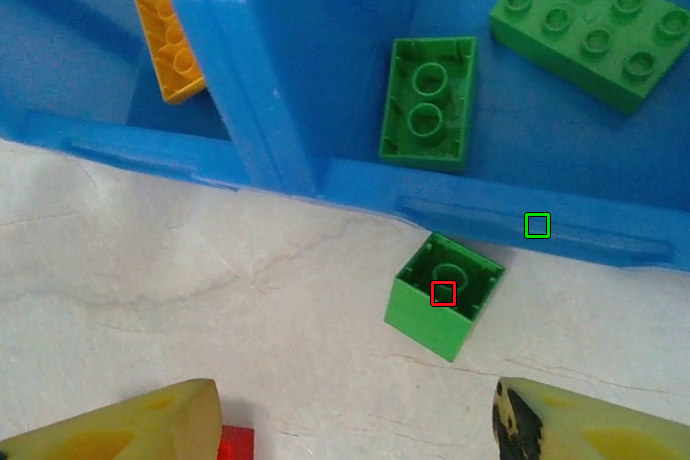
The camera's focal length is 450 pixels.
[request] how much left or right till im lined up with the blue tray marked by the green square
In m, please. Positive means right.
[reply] 0.052
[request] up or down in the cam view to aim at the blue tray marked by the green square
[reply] up
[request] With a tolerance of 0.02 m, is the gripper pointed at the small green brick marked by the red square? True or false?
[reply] false
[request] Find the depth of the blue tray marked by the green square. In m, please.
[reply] 0.128
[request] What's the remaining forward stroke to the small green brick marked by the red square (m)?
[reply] 0.071
